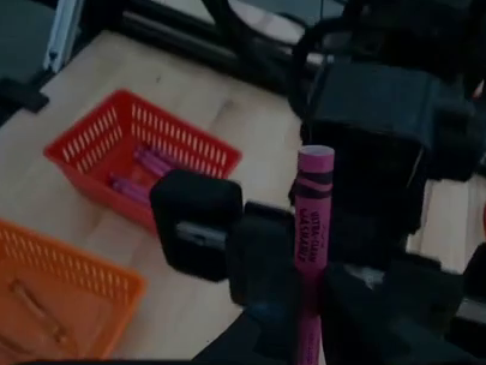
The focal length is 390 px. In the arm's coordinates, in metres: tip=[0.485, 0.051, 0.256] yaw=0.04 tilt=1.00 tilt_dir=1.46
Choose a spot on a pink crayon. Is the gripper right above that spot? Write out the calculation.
Pink crayon: pixel (312, 187)
Going straight down, the gripper lands at: (308, 280)
Error right in the picture ≈ -0.008 m
Error up in the picture ≈ 0.008 m
Picture right, in the arm's axes = (cos(yaw), sin(yaw)) = (cos(0.04), sin(0.04)) = (0.999, 0.040)
Picture up, in the arm's axes = (-sin(yaw), cos(yaw)) = (-0.040, 0.999)
Move = error right × picture right + error up × picture up = -0.008 × (0.999, 0.040) + 0.008 × (-0.040, 0.999) = (-0.008, 0.008) m
New position = tip + move = (0.485, 0.051) + (-0.008, 0.008) = (0.477, 0.059) m
Distance to move = √((-0.008)² + 0.008²) = 0.011 m
Lined up (within 0.02 m)? 0.011 < 0.02, so yes
